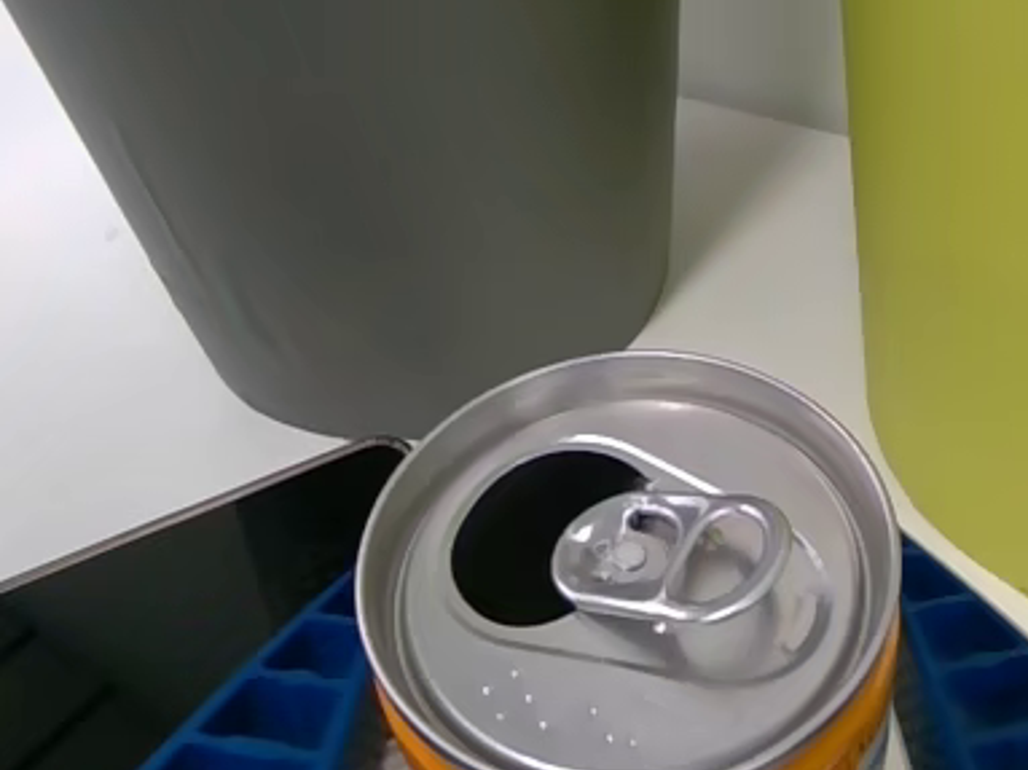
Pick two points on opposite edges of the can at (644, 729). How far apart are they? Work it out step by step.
Physical size: about 4.8 cm
Edge pixels: (393, 729), (887, 729)
Apparent size = 887 - 393 = 494 px
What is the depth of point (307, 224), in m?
0.246
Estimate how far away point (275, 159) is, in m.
0.233
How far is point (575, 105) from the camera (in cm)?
25.4
